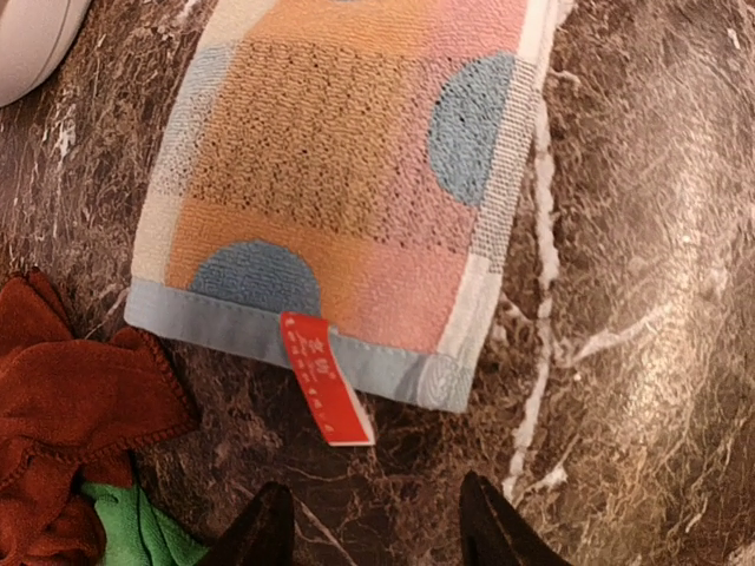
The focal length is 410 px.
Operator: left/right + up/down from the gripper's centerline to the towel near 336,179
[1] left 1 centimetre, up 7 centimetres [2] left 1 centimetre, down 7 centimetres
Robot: 1
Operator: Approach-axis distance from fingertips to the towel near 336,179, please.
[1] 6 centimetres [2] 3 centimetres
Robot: 1
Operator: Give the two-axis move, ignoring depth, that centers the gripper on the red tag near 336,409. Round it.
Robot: Left 1 centimetre, up 1 centimetre
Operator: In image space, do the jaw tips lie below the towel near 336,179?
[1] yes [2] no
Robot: 1
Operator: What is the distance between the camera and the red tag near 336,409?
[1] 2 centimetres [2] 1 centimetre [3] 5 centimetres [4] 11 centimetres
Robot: 4
